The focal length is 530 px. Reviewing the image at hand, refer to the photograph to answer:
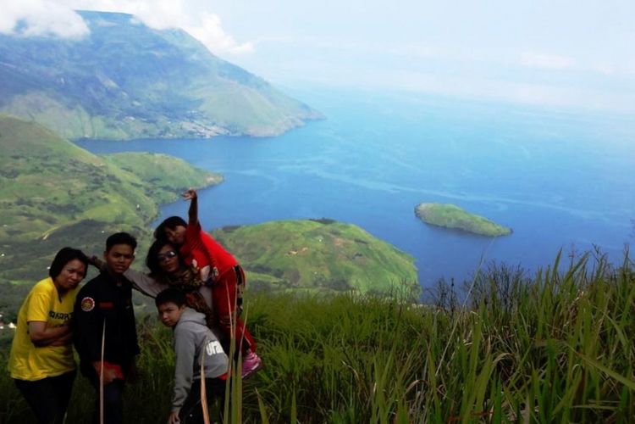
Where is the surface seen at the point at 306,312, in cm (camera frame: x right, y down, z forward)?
(-11, 95, 502)

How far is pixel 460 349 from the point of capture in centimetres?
200

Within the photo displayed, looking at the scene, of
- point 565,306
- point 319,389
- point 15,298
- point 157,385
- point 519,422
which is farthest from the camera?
point 15,298

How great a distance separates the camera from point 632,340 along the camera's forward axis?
84.0 inches

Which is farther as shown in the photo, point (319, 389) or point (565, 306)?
point (319, 389)

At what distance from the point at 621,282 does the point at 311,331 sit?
2453mm

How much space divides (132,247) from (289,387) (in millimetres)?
1275

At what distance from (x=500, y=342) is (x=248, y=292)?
13.1ft

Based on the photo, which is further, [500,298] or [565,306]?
[500,298]

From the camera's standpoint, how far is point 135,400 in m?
3.71

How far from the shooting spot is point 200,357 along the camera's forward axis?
2879mm

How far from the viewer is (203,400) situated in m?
1.09

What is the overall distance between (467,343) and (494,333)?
26 centimetres

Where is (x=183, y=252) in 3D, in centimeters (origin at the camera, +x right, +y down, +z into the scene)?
(-83, 25, 326)

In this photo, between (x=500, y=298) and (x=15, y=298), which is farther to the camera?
(x=15, y=298)

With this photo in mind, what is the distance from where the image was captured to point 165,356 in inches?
164

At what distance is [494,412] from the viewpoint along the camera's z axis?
135 centimetres

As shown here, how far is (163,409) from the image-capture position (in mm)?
3551

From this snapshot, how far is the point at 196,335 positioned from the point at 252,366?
0.57 meters

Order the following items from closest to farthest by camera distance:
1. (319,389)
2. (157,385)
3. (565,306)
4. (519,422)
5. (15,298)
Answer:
1. (519,422)
2. (565,306)
3. (319,389)
4. (157,385)
5. (15,298)

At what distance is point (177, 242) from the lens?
3287 millimetres

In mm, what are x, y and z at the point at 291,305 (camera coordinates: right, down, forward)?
(-268, 972, 5480)

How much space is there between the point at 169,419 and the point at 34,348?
37.0 inches
